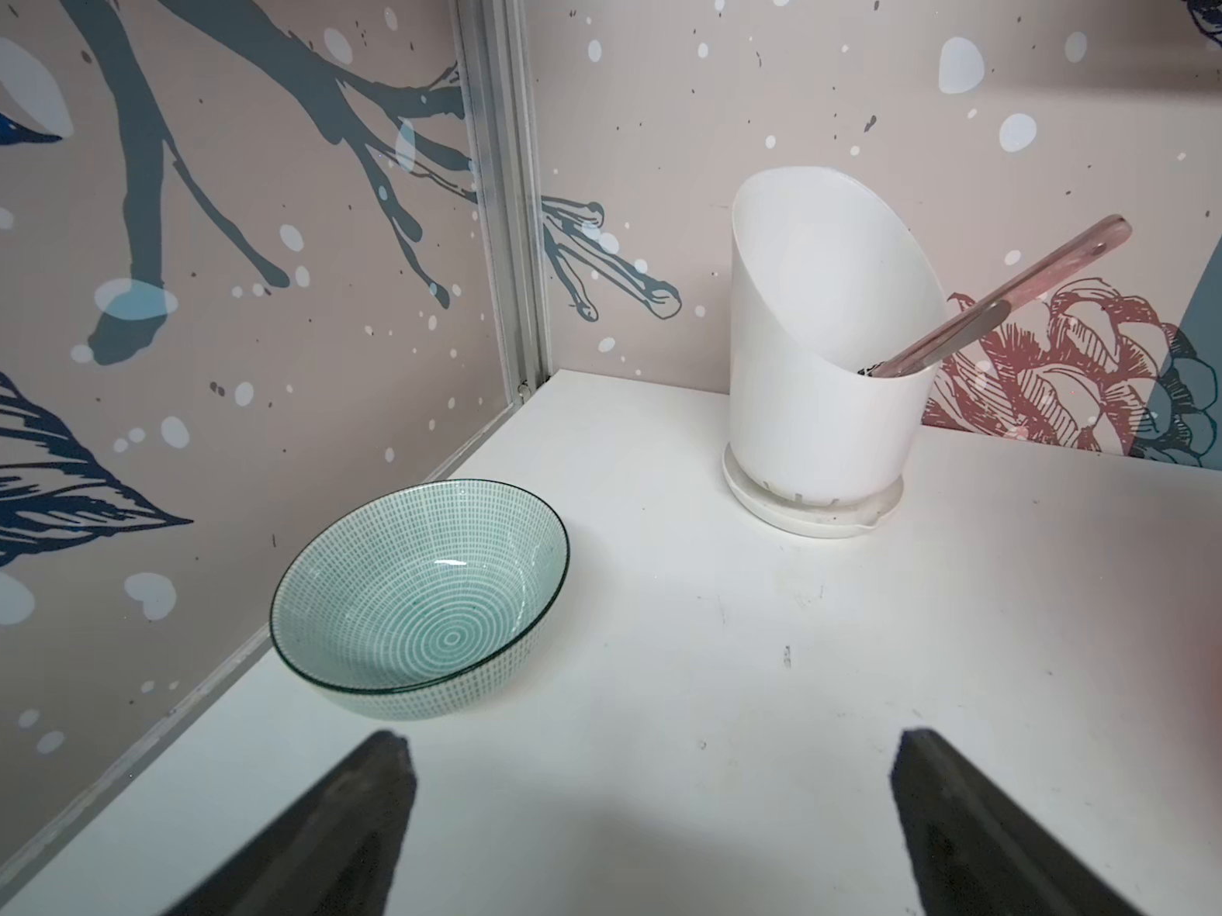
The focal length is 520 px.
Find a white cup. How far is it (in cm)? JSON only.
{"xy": [838, 295], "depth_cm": 33.4}
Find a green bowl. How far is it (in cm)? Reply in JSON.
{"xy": [413, 599], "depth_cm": 24.9}
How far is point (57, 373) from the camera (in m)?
0.218
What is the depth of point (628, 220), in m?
0.477
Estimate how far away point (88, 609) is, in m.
0.239
